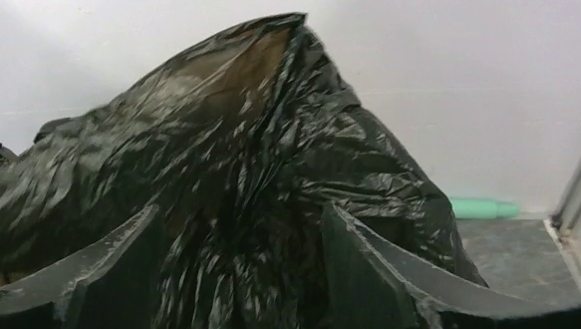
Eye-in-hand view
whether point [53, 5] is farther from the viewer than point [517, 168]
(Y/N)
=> N
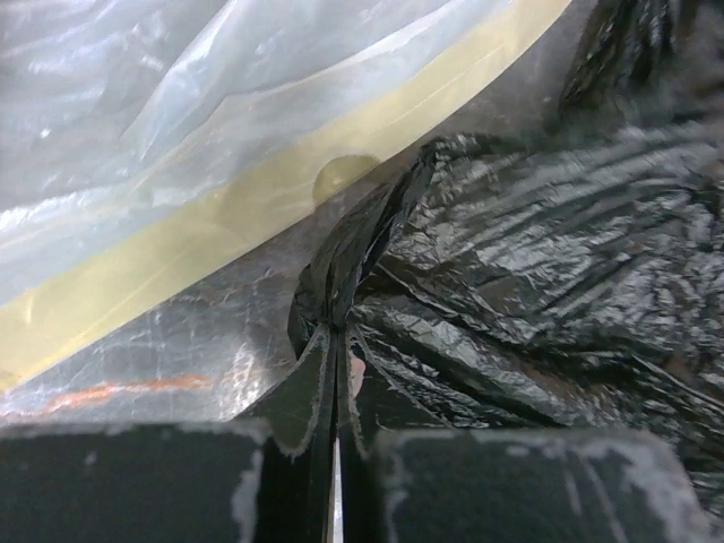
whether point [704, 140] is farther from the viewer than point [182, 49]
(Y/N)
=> Y
